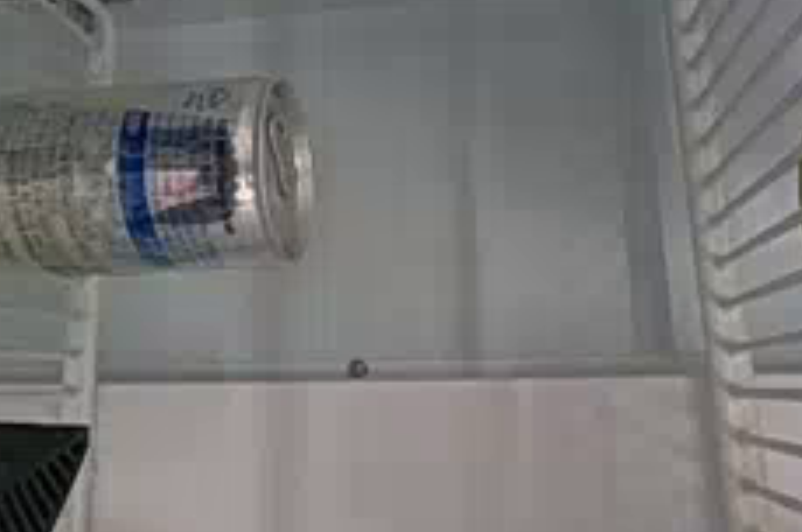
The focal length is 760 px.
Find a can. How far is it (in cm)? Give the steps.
Pixel: (47, 187)
Endpoints: (52, 93), (65, 275)
Apparent span = sqrt((65 - 52)^2 + (275 - 93)^2) = 182 px
Actual span: about 5.0 cm
Depth = focal length * actual span / apparent span = 760 * 5.0 / 182 = 20.9 cm
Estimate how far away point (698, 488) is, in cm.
30.2
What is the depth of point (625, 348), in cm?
34.1
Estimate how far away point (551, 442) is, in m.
0.316
